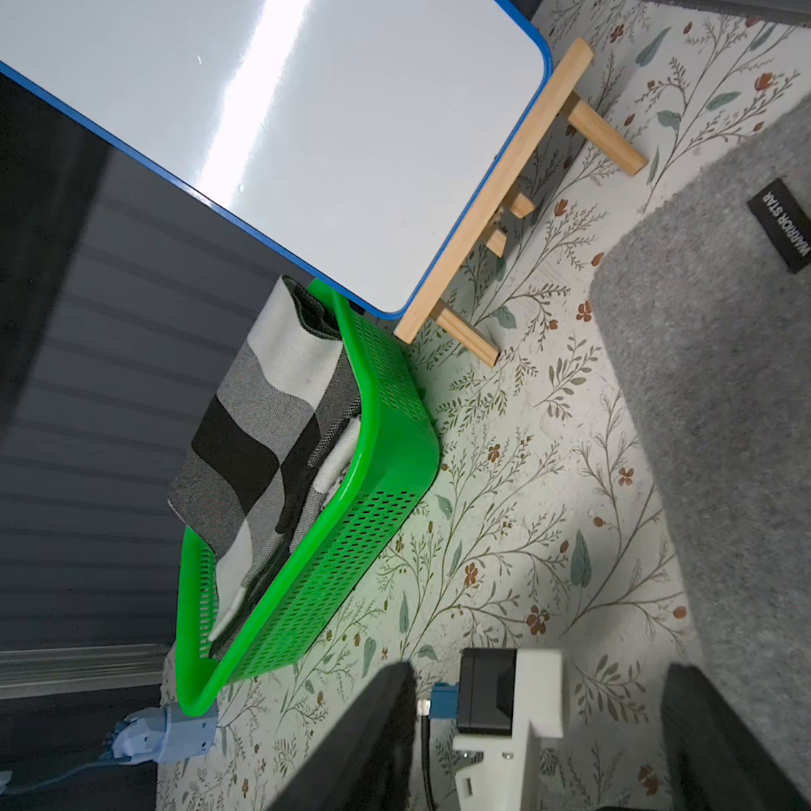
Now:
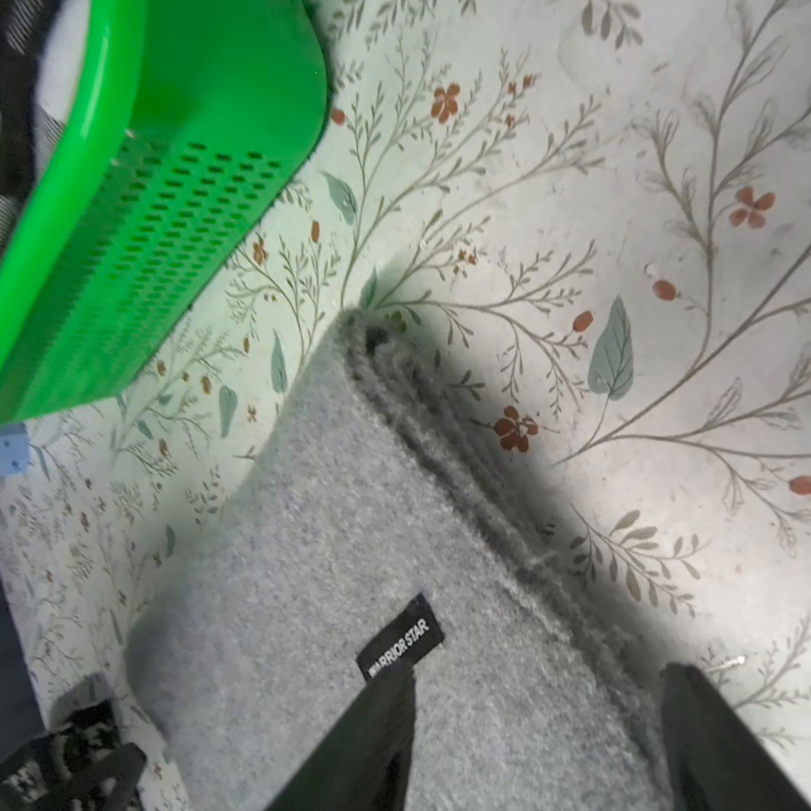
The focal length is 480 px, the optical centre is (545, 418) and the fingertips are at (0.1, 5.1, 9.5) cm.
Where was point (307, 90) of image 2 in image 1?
[430, 457]
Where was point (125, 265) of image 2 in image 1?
[328, 564]
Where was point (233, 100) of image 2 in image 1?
[397, 469]
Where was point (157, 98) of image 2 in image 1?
[368, 475]
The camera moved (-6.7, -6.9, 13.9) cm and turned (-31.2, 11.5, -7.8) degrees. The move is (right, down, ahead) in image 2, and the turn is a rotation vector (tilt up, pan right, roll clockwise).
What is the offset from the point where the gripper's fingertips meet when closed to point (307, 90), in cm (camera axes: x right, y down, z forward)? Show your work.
Match in image 1: (430, 457)
Lens distortion: small, but non-square pixels can throw off triangulation
Depth ≈ 21.0 cm
Right of the camera ≈ -10.4 cm
Down from the camera ≈ -13.4 cm
Offset = (right, down, depth) − fingertips = (-10.4, -13.4, 21.0) − (0.1, 5.1, 9.5) = (-10.5, -18.5, 11.5) cm
Between the fingers? no
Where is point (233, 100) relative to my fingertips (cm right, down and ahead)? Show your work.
Match in image 1: (397, 469)
Lens distortion: small, but non-square pixels can throw off triangulation
Depth ≈ 18.5 cm
Right of the camera ≈ -12.0 cm
Down from the camera ≈ -11.4 cm
Offset = (right, down, depth) − fingertips = (-12.0, -11.4, 18.5) − (0.1, 5.1, 9.5) = (-12.1, -16.5, 9.0) cm
Between the fingers? no
